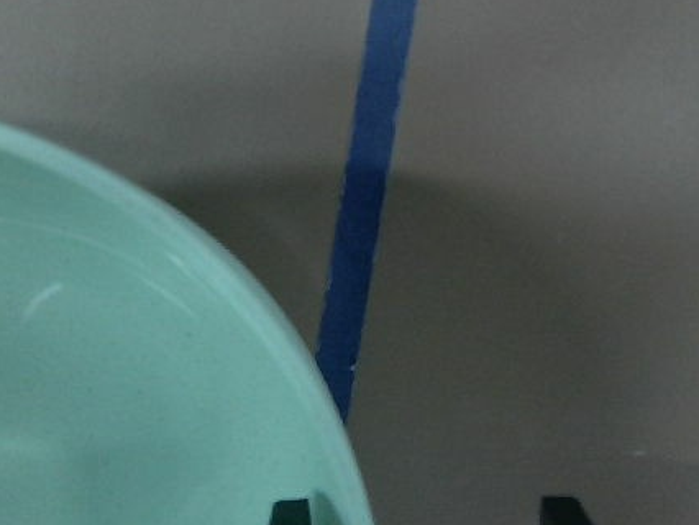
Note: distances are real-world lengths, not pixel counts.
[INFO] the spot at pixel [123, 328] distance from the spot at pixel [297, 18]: 80 mm
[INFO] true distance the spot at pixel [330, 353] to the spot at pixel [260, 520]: 41 mm
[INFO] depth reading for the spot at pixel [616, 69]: 165 mm
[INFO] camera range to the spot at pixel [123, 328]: 174 mm
